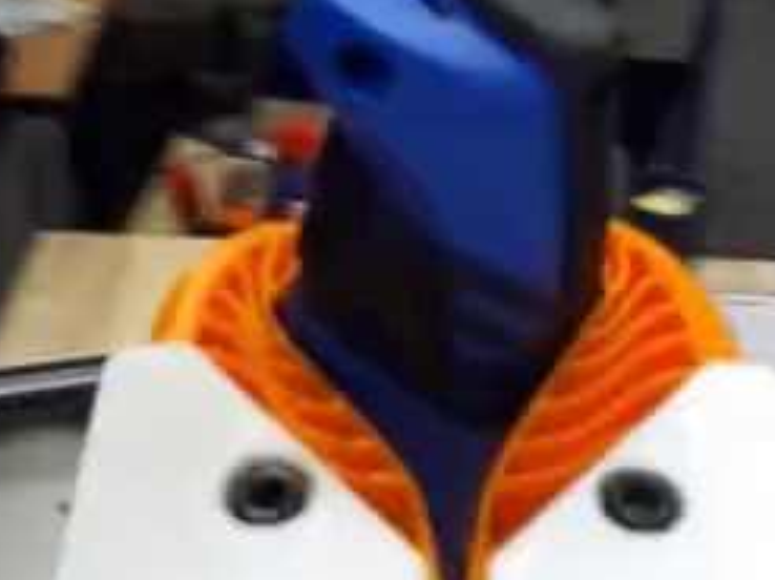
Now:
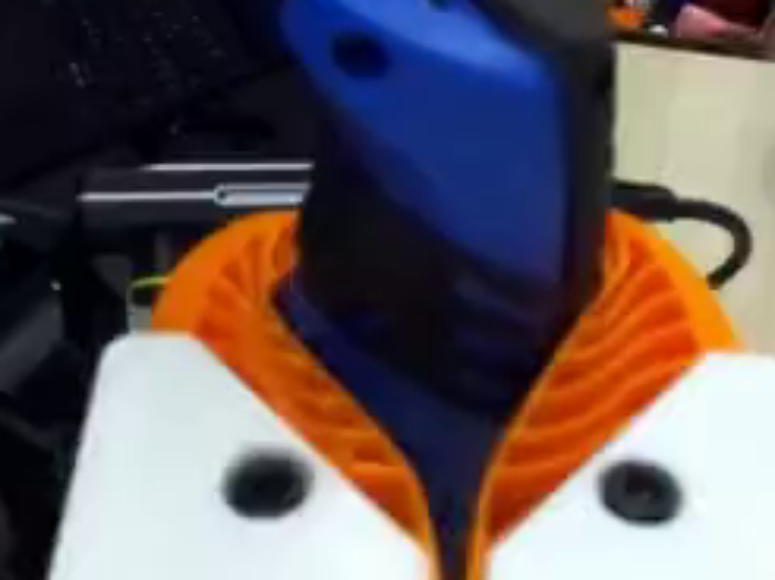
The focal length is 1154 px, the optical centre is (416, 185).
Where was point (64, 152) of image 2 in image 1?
out of view
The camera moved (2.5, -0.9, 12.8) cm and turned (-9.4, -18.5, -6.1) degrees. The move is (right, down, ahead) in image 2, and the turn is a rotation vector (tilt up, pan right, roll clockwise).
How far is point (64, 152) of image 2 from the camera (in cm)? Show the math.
Match in image 1: out of view, so can't triangulate
Estimated depth ≈ 82.9 cm
